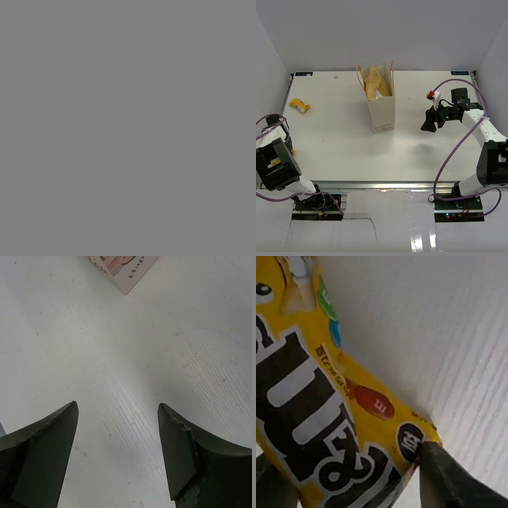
(1) Which object has the greater depth, the spot at pixel x=321, y=490 or the spot at pixel x=498, y=261?
Solution: spot at pixel x=498, y=261
(2) Is the spot at pixel x=342, y=281 farther from the camera than the spot at pixel x=280, y=406, or is it the other way around?
Solution: spot at pixel x=342, y=281
(3) how far away is the spot at pixel x=271, y=412 from the camera in this shot
Measure in cm. Leave out the unit.
Solution: 10.8
(4) For this image, determine the depth of the spot at pixel x=262, y=278. Measure in cm. Leave out the unit.
Solution: 10.9
(5) How far is the spot at pixel x=332, y=289 to the spot at pixel x=342, y=281, in cm? Leave out the unit.
Solution: 0.4
(6) I'd like the distance from the camera to the spot at pixel x=332, y=289. Measure in cm. Leave out the unit.
Solution: 14.4
